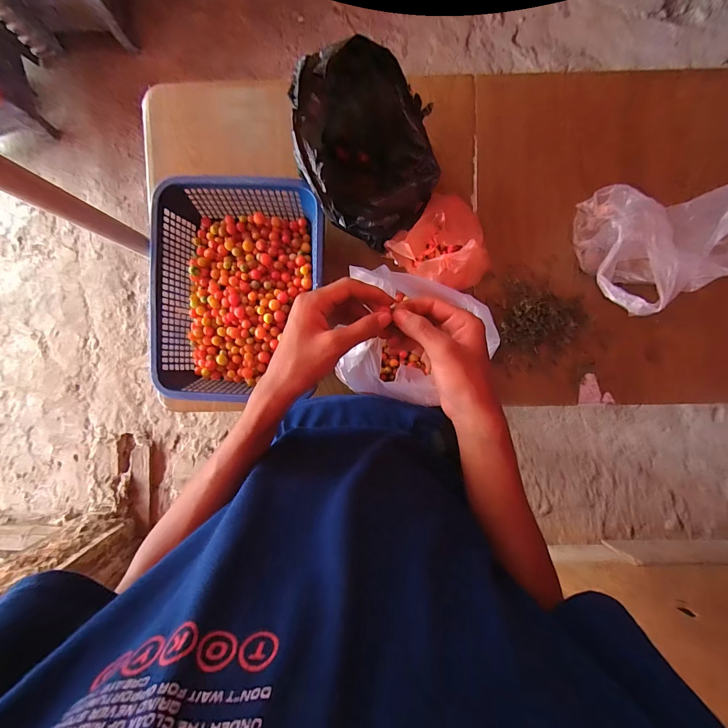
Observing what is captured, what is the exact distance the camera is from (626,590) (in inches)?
44.53

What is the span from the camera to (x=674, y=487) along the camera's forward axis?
145.7 centimetres

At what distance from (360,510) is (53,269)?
1.742 m

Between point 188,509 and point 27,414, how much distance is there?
158.6 centimetres

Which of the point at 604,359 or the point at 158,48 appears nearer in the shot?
the point at 604,359

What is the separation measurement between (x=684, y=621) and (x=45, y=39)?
293.8cm

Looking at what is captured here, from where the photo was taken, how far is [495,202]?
655 millimetres

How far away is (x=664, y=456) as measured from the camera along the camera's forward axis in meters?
1.451

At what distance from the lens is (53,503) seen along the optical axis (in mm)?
1323

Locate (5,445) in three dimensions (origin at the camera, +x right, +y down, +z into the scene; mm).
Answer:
(-1448, 334, 1305)

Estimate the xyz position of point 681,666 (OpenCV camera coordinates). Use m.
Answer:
(0.852, 0.817, 0.913)

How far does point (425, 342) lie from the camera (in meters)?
0.299

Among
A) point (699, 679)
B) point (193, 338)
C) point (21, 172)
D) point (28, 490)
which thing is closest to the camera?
point (21, 172)

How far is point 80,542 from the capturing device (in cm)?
107.3

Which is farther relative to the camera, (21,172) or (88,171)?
(88,171)

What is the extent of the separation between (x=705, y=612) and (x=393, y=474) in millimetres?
1351

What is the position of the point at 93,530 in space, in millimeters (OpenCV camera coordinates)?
(-962, 595, 1147)

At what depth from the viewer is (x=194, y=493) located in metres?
0.308

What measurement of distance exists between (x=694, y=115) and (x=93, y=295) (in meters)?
1.840

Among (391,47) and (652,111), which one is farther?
(391,47)

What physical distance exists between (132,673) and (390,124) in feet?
2.346

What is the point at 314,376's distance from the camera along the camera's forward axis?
0.952ft

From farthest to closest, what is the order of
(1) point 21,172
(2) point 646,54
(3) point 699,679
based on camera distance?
(2) point 646,54
(3) point 699,679
(1) point 21,172
